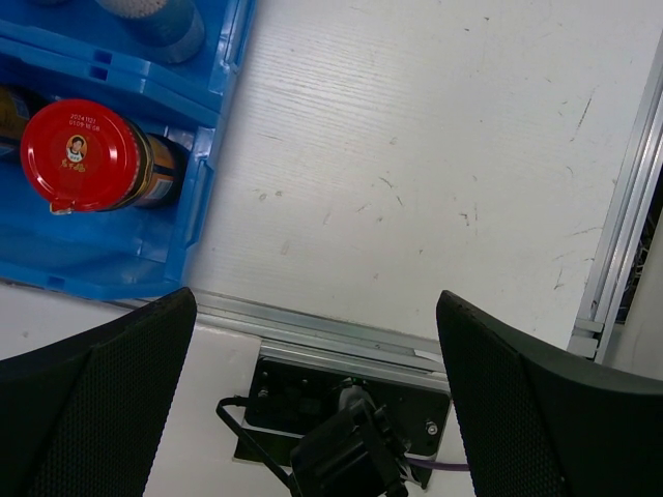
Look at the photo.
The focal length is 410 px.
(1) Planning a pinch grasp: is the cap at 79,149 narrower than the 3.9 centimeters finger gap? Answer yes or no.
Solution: No.
